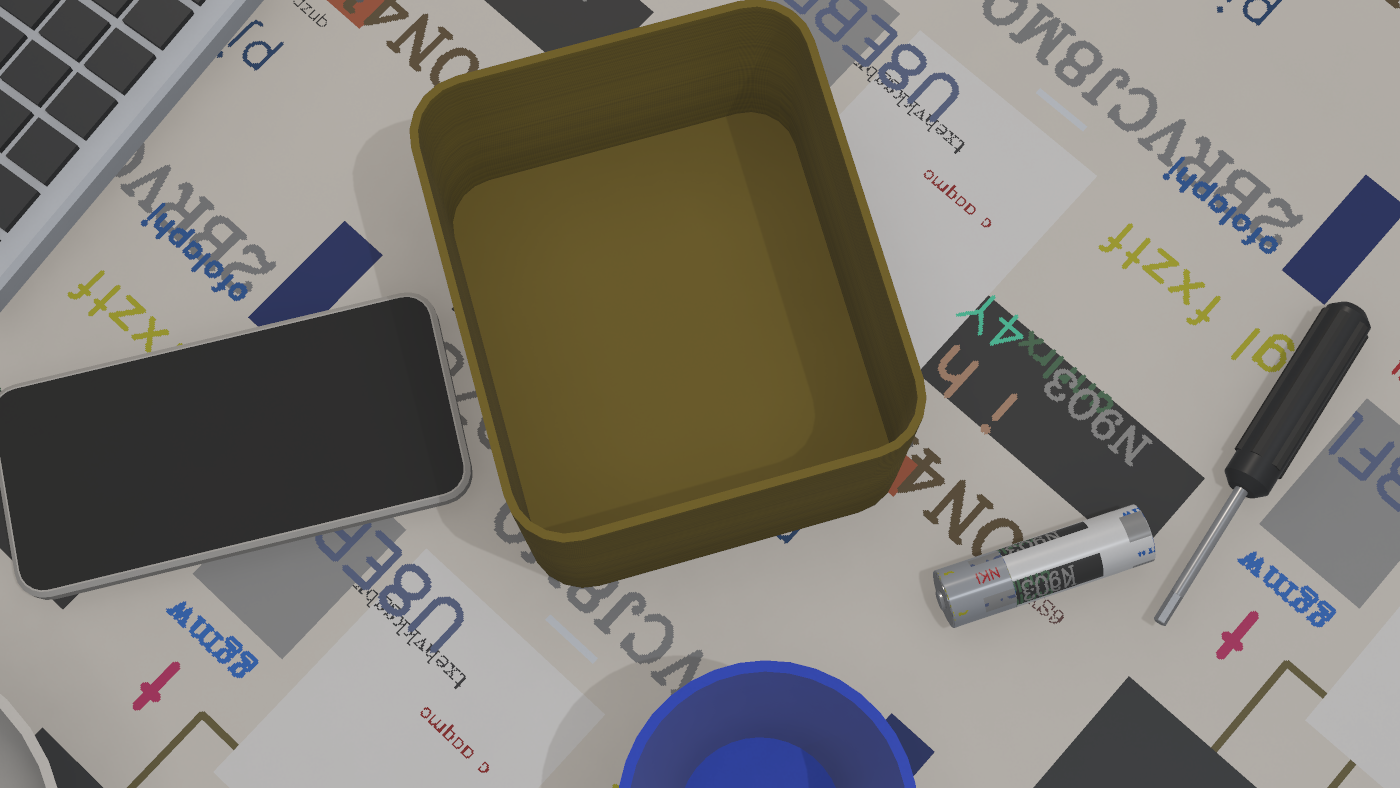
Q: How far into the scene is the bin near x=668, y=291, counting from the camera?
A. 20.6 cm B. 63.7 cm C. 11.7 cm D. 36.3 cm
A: B. 63.7 cm
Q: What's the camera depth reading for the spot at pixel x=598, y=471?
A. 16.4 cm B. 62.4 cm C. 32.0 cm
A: B. 62.4 cm
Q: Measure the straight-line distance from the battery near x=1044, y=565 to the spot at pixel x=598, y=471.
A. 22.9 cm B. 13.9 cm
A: B. 13.9 cm
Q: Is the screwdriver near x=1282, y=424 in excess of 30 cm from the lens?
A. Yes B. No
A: A. Yes
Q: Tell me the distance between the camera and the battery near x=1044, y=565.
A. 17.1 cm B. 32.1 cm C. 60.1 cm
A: C. 60.1 cm
